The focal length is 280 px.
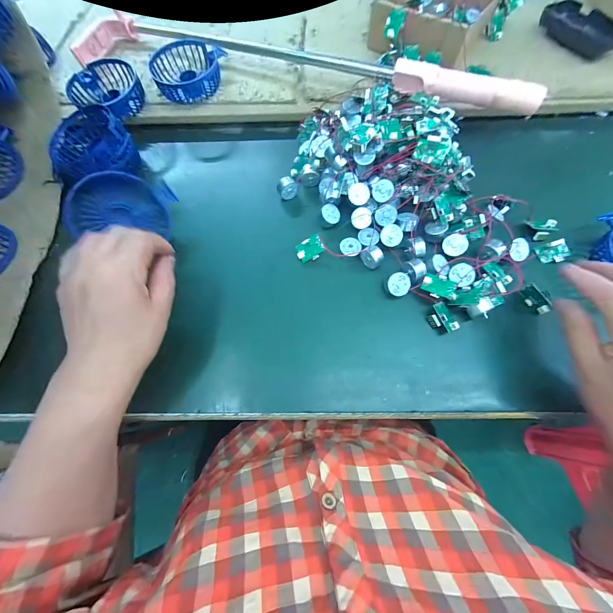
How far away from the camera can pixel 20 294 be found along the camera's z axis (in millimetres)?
293

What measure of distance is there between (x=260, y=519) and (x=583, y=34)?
0.694 m

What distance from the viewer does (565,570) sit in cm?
18.6

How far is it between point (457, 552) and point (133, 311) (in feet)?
0.966

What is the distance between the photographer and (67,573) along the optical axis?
20.6cm

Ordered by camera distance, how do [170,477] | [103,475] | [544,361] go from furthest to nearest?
[170,477] → [544,361] → [103,475]

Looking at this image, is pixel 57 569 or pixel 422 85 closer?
pixel 57 569

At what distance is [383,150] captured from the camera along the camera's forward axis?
314 millimetres

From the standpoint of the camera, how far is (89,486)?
0.212 m

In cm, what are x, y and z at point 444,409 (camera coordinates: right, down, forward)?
(12.7, 9.4, 25.5)

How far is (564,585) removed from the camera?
0.175 m

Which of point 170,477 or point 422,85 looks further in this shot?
point 170,477

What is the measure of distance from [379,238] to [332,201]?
73 mm

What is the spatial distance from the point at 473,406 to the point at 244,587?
0.228m

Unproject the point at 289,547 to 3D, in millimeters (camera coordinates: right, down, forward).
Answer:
(-13, 181, 209)

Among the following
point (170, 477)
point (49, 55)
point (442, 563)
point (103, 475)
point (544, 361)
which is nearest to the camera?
point (442, 563)

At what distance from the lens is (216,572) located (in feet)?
0.643

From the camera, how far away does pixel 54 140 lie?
343mm

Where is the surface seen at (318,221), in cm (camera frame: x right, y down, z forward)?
(1.5, -10.4, 33.9)

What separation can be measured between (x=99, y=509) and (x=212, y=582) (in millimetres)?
109

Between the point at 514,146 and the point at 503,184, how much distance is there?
0.052m

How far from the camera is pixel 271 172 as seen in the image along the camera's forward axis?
369 mm

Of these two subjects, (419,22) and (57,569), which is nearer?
(57,569)
